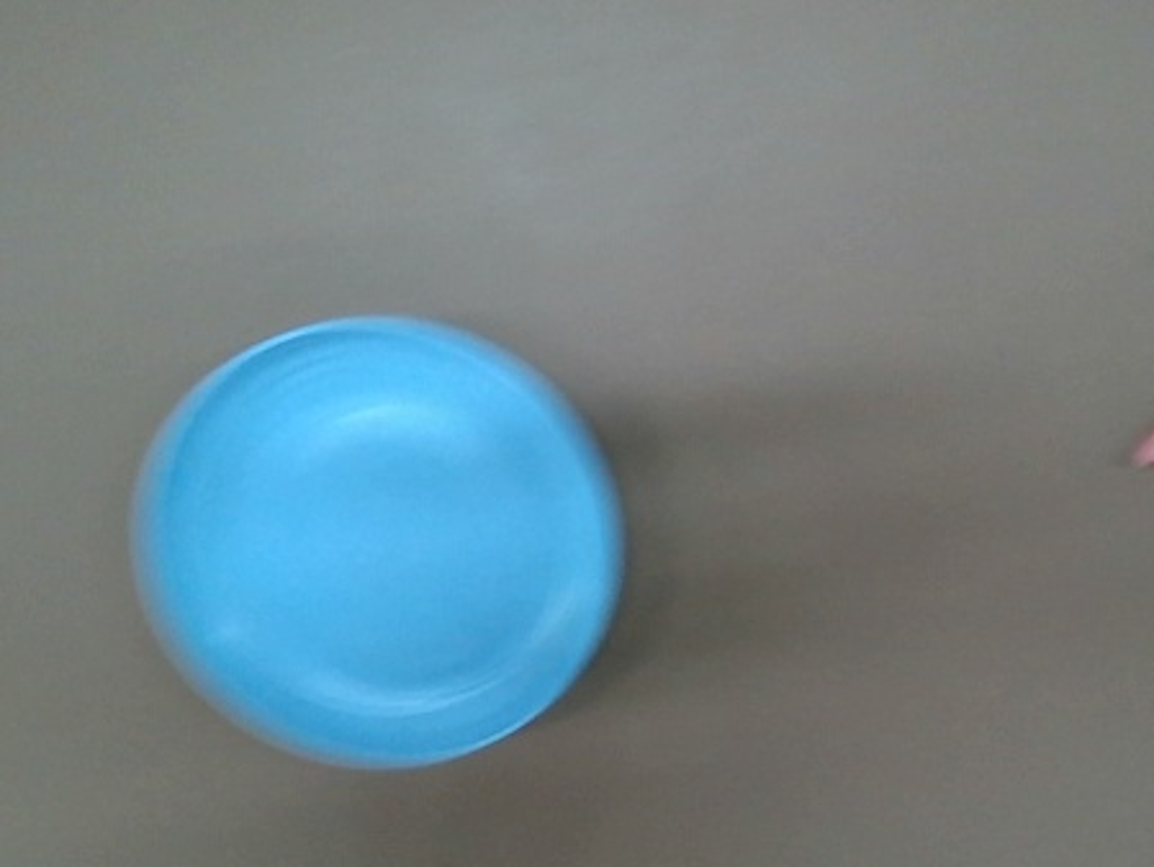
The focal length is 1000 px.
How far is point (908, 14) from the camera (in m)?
0.40
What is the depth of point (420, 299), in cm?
42.0
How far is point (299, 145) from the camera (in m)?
0.40
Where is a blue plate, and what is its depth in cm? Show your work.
Location: (381, 533)
Edge pixels: (377, 320), (377, 765)
Span in pixels = 765 - 320 = 445 px
True span ≈ 19.7 cm
Distance from the camera = focal length × true span / span in pixels = 1000 × 19.7 / 445 = 44.3 cm
